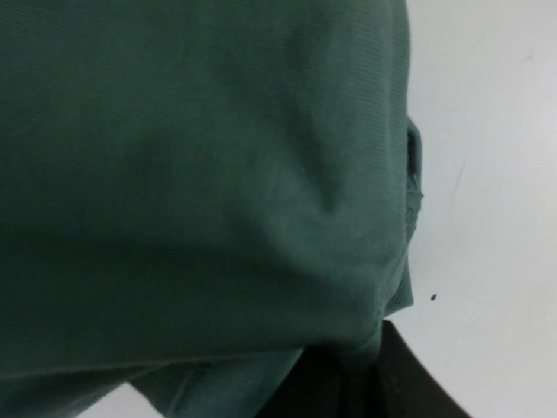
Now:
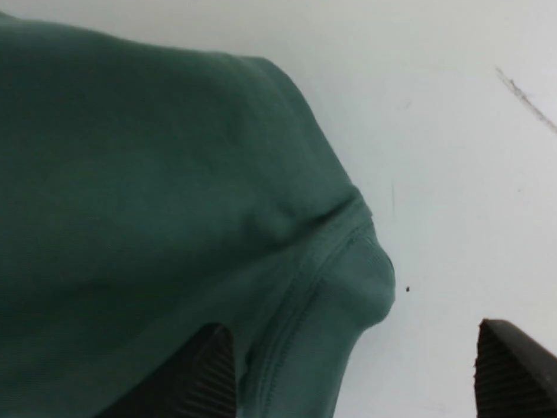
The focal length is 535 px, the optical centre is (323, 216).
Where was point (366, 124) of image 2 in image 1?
[463, 67]
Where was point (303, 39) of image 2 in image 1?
out of view
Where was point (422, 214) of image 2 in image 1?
[488, 209]
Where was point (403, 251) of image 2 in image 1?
[446, 249]
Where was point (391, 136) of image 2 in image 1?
[488, 94]
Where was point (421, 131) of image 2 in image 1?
[530, 99]
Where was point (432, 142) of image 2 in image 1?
[538, 119]
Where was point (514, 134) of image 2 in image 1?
out of view
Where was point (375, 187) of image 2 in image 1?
[442, 158]
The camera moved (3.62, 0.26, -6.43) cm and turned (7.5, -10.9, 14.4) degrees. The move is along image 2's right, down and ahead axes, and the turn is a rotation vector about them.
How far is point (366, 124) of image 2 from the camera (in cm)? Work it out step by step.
Same point in image 1: (463, 67)
Lens distortion: small
Without the rotation = (463, 67) rotated by (-7.5, 10.9, -14.4) degrees = (536, 89)
Disparity in x = 536 - 366 = 170 px
Pixels from centre = 536 - 323 = 213 px
Depth = (focal length * move right - pixels from centre * move ahead) / disparity = (535 * 3.62 - 213 * (-6.43)) / 170 = (1936.7 - (-1369.59)) / 170 = 3306.29 / 170 = 19.4 cm
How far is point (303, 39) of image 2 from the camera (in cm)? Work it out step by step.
Same point in image 1: out of view, so can't triangulate
Estimated depth: about 19.0 cm
